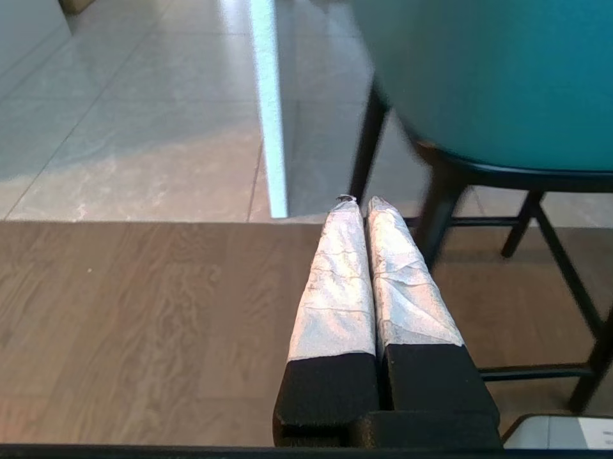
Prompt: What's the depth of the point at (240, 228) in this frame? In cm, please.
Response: 104.0 cm

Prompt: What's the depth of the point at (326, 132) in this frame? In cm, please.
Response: 132.8 cm

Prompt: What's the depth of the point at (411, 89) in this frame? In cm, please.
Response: 31.1 cm

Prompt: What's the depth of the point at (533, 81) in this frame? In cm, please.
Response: 25.1 cm

